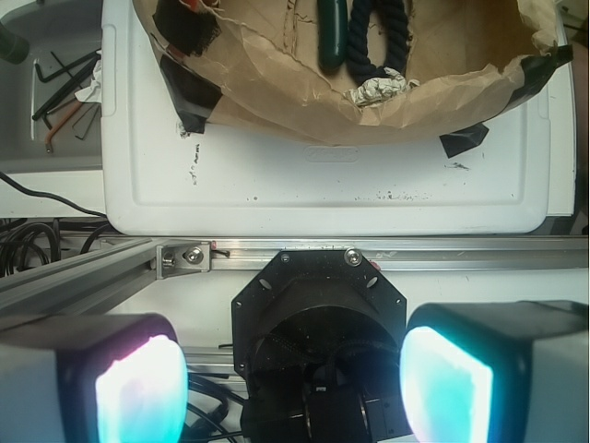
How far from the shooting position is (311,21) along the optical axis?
0.23 m

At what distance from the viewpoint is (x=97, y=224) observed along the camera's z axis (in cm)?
27.3

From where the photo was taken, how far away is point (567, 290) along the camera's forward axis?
0.869 ft

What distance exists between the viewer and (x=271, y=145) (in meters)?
0.26

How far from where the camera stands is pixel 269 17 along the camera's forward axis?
230mm

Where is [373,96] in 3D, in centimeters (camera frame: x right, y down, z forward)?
(6.7, -9.2, 21.3)

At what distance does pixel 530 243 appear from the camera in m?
0.26

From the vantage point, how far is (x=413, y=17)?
228mm

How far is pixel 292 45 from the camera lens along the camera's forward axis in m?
0.23

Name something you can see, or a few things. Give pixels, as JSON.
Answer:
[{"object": "aluminium rail", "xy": [370, 254]}, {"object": "white plastic lid", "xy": [324, 190]}]

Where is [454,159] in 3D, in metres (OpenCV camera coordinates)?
(0.150, -0.057, 0.256)

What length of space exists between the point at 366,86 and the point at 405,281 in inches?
6.47
